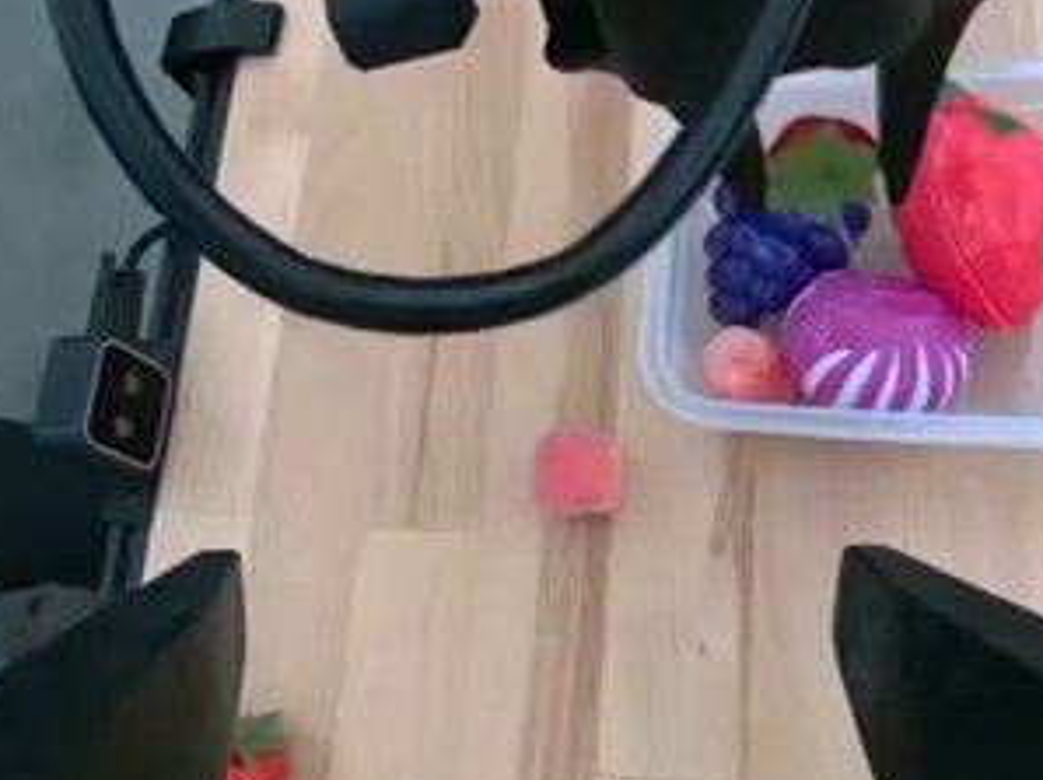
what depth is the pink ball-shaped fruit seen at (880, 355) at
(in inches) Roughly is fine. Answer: Approximately 13 in.
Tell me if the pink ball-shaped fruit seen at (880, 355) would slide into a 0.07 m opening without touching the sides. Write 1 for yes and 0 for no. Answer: 1
